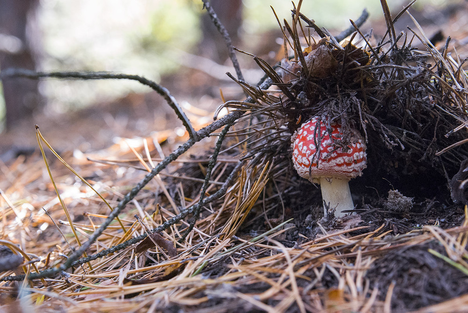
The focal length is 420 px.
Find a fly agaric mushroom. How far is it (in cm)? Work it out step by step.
Position in the image: (328, 162)
Edges: (309, 120), (351, 208)
Size in pixels = √((351 - 309)² + (208 - 120)²) = 98 px
Real size ≈ 8.9 cm
Depth = focal length · real size / size in pixels = 420 · 8.9 / 98 = 38.1 cm
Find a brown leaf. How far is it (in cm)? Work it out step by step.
Position in the image: (158, 242)
Edges: (140, 242), (176, 249)
Size in pixels = √((176 - 140)² + (249 - 242)²) = 37 px
Real size ≈ 3.5 cm
Depth = focal length · real size / size in pixels = 420 · 3.5 / 37 = 39.7 cm
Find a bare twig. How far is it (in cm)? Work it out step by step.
Position in the image: (206, 180)
Edges: (181, 242), (230, 123)
Size in pixels = √((230 - 181)² + (242 - 123)²) = 129 px
Real size ≈ 11.8 cm
Depth = focal length · real size / size in pixels = 420 · 11.8 / 129 = 38.4 cm
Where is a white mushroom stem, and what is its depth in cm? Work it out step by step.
Position in the image: (336, 195)
Edges: (327, 177), (345, 214)
Size in pixels = √((345 - 327)² + (214 - 177)²) = 41 px
Real size ≈ 4.0 cm
Depth = focal length · real size / size in pixels = 420 · 4.0 / 41 = 41.0 cm
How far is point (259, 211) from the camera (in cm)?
47.1
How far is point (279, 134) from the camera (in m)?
0.469
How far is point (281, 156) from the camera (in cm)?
47.1
